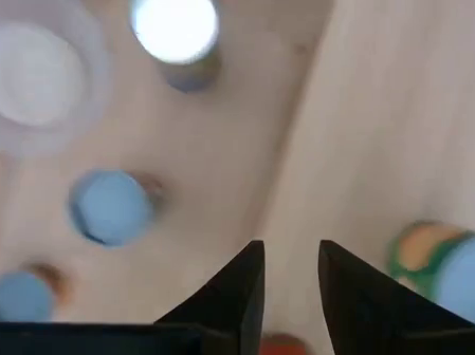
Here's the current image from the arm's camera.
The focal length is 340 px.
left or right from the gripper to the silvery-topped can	left
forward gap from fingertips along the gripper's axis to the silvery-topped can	7.7 in
